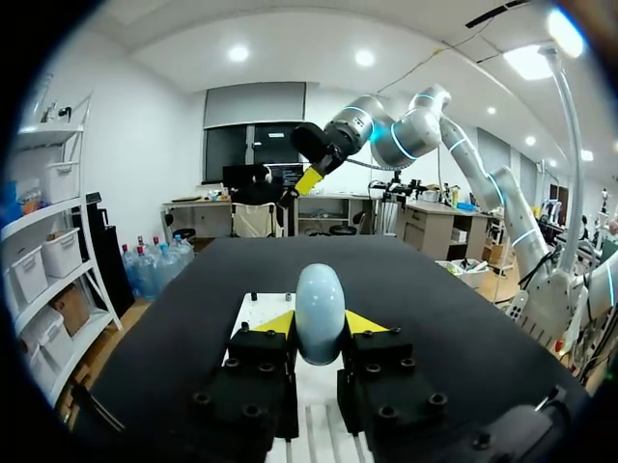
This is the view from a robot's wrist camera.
Length of the straight line joining point (x=251, y=153) and point (x=350, y=87)?
[A] 316 cm
[B] 179 cm

B

Now determine: point (x=251, y=153) or point (x=415, y=82), which is farther from the camera?
[A] point (x=251, y=153)
[B] point (x=415, y=82)

A

i need the depth for point (x=350, y=87)
[A] 240 cm
[B] 168 cm

A

Please report the distance between the lens and point (x=332, y=86).
[A] 542 cm
[B] 811 cm
[C] 242 cm
[D] 362 cm

C

If you stretched a string from point (x=346, y=294) straight to point (x=431, y=213), how long would it be?
[A] 162 cm
[B] 297 cm
[C] 88 cm

A

How far away from the viewer does point (x=431, y=213) sit?
[A] 163 cm
[B] 249 cm

A

